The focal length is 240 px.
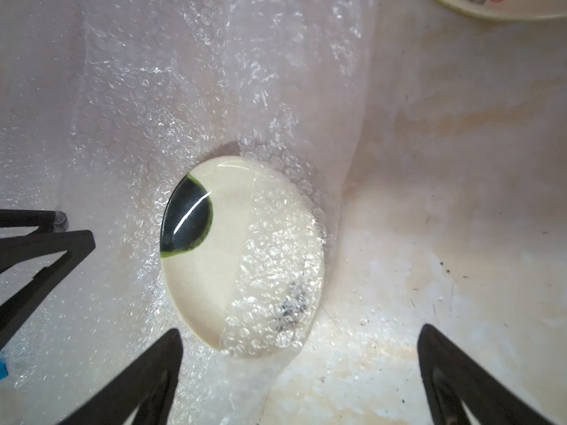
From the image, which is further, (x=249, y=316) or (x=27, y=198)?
(x=27, y=198)

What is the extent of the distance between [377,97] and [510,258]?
0.122 meters

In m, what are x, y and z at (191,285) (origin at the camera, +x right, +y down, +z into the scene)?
(-0.085, 0.063, 0.228)

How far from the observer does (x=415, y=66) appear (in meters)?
0.146

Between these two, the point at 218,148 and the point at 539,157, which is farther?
the point at 218,148

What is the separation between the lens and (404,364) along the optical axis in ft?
0.523

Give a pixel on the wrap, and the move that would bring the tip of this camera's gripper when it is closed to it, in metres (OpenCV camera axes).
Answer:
(273,286), offset (-0.013, 0.007, 0.099)

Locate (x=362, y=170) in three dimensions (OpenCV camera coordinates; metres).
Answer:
(0.055, -0.028, 0.163)

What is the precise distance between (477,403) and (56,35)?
1.521 feet

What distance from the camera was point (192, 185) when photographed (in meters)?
0.211

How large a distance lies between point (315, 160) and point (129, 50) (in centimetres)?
22.3

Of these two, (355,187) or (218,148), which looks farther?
(218,148)

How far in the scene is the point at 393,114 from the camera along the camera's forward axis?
15.3 cm

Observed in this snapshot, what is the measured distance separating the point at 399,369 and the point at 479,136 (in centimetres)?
15.0

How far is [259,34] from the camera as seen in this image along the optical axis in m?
0.187

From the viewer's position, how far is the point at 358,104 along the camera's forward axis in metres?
0.161

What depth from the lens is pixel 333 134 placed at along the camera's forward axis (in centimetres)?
16.9

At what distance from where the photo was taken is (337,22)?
0.535 ft
